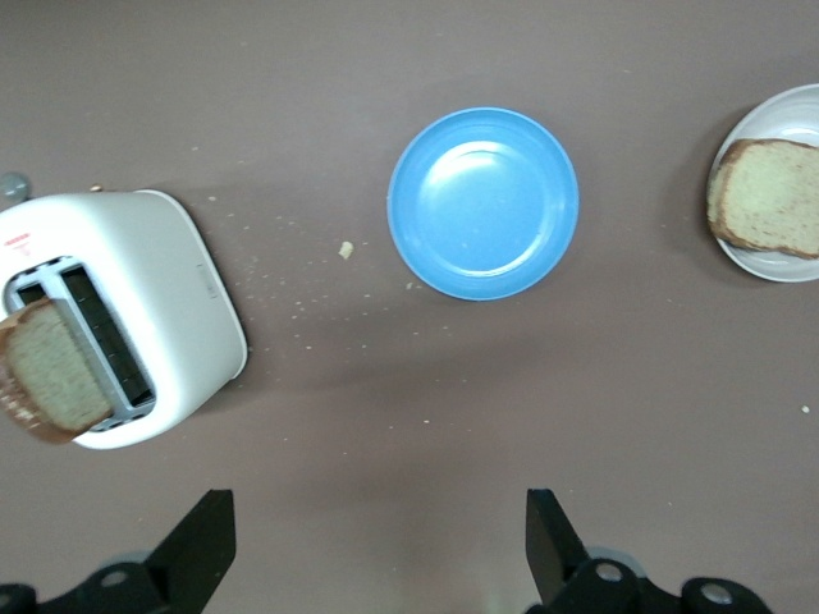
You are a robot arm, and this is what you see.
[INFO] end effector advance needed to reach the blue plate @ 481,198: 38 centimeters.
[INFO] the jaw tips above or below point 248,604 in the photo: Above.
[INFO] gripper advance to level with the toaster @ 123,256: 26 centimeters.
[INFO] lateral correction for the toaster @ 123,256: 23 centimeters left.
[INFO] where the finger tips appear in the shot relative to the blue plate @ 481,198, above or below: Below.
